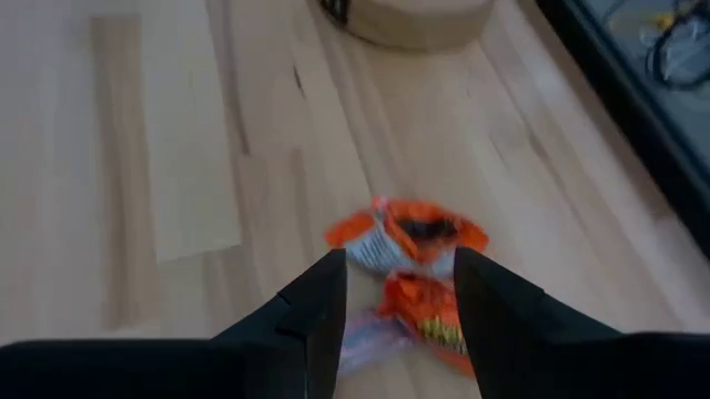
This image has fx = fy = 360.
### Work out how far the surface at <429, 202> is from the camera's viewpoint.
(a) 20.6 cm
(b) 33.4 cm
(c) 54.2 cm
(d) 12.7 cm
(a) 20.6 cm

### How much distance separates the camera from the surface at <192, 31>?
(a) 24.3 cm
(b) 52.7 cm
(a) 24.3 cm

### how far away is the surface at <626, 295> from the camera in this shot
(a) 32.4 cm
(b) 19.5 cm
(b) 19.5 cm

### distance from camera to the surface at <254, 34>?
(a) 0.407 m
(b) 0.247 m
(b) 0.247 m

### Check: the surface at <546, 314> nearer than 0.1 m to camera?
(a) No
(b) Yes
(b) Yes

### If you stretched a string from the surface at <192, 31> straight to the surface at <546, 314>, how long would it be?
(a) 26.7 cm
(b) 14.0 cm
(a) 26.7 cm

